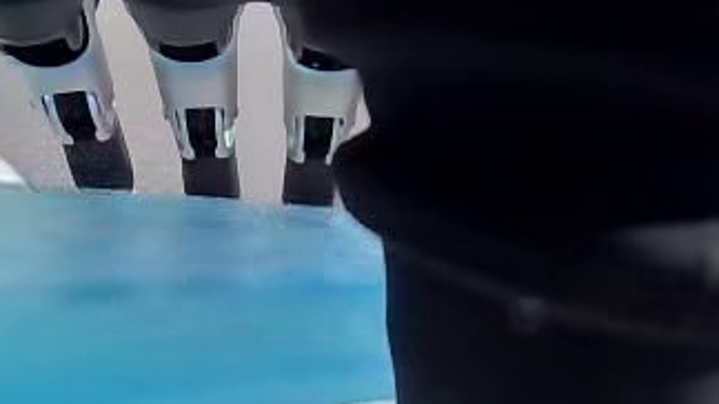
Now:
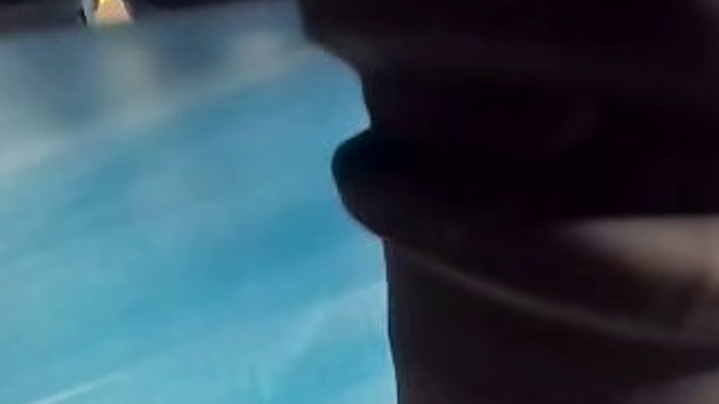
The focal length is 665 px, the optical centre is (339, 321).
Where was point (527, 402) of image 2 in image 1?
on the gripper
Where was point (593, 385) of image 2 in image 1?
on the gripper
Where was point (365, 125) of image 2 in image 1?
on the gripper
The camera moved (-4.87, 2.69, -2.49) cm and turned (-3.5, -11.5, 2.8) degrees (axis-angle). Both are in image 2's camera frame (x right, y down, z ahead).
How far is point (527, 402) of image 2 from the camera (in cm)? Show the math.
Same point in image 1: it moves with the camera, so can't triangulate
Depth by eye ≈ 7.2 cm
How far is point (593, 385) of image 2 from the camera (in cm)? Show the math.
Same point in image 1: it moves with the camera, so can't triangulate
Depth by eye ≈ 6.8 cm
